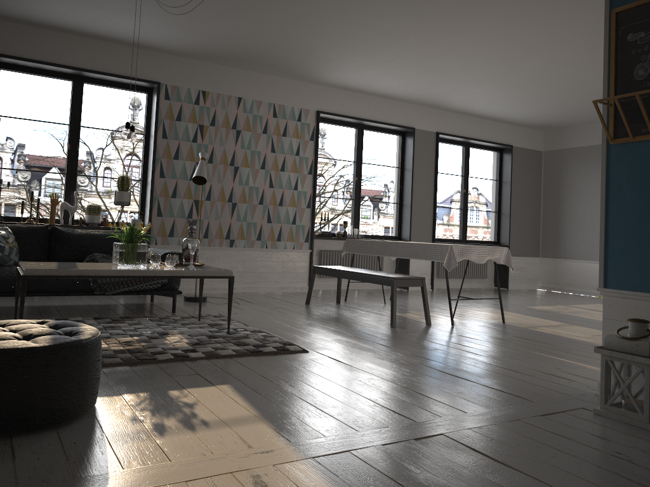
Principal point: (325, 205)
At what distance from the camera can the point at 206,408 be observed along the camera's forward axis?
2.56 meters

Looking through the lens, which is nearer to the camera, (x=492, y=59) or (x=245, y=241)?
(x=492, y=59)

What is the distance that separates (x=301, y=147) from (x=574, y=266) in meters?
5.50

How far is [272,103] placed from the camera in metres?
7.82

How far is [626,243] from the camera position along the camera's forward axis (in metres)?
3.05

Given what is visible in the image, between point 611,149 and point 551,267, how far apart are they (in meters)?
7.81

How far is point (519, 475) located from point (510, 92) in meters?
6.89

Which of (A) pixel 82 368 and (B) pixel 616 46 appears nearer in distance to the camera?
(A) pixel 82 368

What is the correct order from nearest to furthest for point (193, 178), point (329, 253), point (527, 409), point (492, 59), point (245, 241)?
point (527, 409) < point (193, 178) < point (492, 59) < point (245, 241) < point (329, 253)

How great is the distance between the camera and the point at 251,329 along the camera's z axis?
455 cm

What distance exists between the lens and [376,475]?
193 centimetres

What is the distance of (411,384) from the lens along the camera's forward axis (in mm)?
3152

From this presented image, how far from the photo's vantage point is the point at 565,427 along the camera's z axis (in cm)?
254

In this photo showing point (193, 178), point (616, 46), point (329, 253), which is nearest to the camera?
point (616, 46)

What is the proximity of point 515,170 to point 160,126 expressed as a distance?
255 inches

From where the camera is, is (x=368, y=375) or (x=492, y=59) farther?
(x=492, y=59)

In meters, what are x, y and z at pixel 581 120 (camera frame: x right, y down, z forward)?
(4.42, -1.45, 9.67)

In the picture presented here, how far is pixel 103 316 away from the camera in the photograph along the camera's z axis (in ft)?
16.5

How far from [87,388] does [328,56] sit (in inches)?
209

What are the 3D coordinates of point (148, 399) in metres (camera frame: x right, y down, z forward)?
(-0.83, 0.92, 2.65)

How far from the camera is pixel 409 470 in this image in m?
1.98

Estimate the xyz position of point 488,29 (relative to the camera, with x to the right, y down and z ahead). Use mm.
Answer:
(1672, -1798, 5743)

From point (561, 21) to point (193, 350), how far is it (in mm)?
4545
